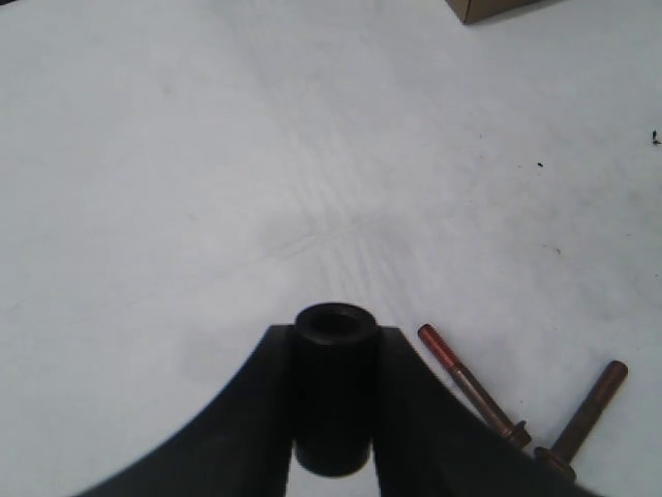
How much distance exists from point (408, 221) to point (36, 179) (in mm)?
244

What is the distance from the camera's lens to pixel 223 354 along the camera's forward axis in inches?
11.06

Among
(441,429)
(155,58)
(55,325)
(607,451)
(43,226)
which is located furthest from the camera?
(155,58)

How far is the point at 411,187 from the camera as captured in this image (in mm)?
327

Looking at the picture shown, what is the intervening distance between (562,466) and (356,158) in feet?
0.678

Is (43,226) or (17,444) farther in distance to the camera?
(43,226)

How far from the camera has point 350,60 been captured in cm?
38.2

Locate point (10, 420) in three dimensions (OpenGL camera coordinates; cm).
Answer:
(-16.7, -10.1, -26.9)

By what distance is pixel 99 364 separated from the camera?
28.1 cm

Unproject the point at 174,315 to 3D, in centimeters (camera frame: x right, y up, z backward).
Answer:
(-9.0, -5.1, -29.3)

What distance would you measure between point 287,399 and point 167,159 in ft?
0.908

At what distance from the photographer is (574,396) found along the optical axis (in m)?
0.266

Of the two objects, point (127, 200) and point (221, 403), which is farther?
point (127, 200)

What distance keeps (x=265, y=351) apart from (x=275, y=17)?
1.184 ft

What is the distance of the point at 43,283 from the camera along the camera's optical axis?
30.5 centimetres

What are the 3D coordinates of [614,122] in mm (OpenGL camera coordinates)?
(190, 70, -347)

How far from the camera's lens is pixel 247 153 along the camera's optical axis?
1.130ft

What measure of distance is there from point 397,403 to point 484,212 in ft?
0.815

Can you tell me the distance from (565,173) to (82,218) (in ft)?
1.010

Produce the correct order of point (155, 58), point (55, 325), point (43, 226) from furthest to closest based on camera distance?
point (155, 58) → point (43, 226) → point (55, 325)

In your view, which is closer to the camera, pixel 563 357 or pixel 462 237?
pixel 563 357

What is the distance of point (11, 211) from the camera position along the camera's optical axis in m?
0.328

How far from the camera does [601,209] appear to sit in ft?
1.037
